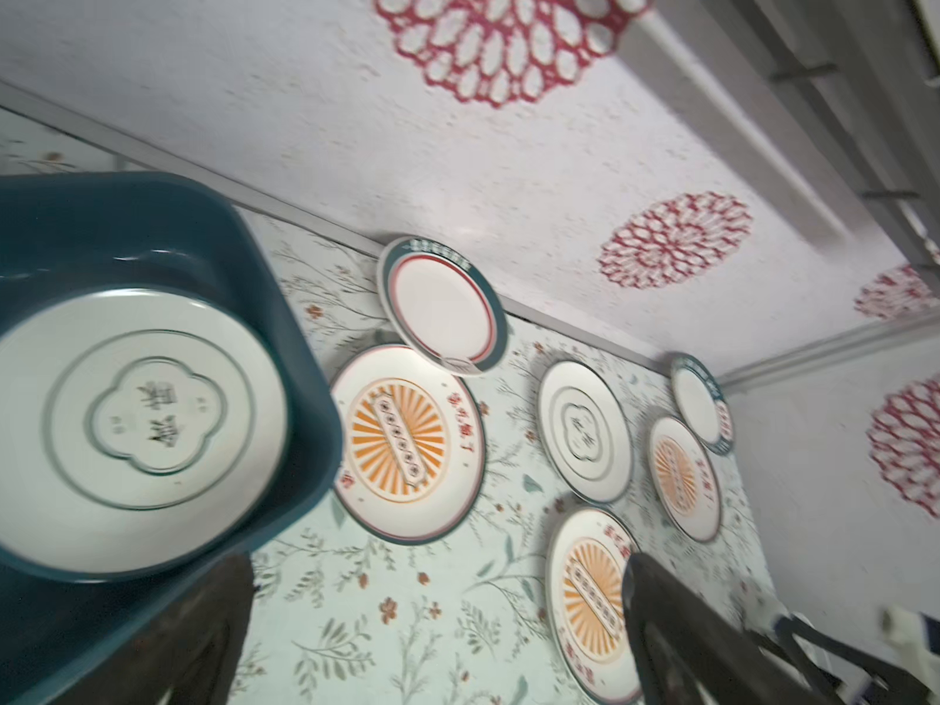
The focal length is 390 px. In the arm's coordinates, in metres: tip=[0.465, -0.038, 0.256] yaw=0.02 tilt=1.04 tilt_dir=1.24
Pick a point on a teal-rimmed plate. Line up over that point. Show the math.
Teal-rimmed plate: at (443, 309)
Going straight down, the gripper lands at: (255, 570)
Offset right in the picture ≈ 0.159 m
Offset up in the picture ≈ 0.257 m
Picture right, in the arm's axes = (cos(yaw), sin(yaw)) = (cos(0.02), sin(0.02)) = (1.000, 0.020)
Picture up, in the arm's axes = (-sin(yaw), cos(yaw)) = (-0.020, 1.000)
Move = offset right × picture right + offset up × picture up = 0.159 × (1.000, 0.020) + 0.257 × (-0.020, 1.000) = (0.154, 0.260) m
Goal = tip + move = (0.465, -0.038) + (0.154, 0.260) = (0.619, 0.222) m
Length of the move = √(0.154² + 0.260²) = 0.302 m
Lined up already (within 0.02 m)? 0.302 ≥ 0.02, so no
